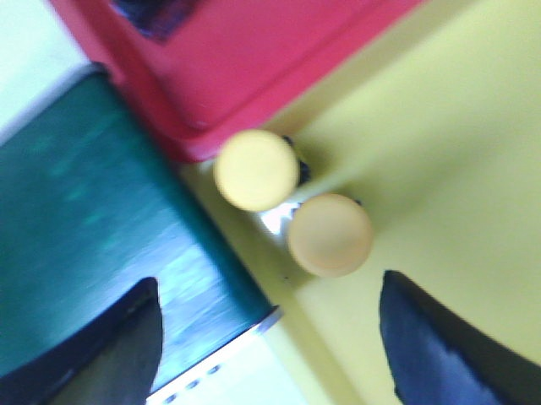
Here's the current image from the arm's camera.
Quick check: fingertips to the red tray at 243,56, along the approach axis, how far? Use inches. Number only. 7.4
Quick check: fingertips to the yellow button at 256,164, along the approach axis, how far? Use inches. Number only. 3.5
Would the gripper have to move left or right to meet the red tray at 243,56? left
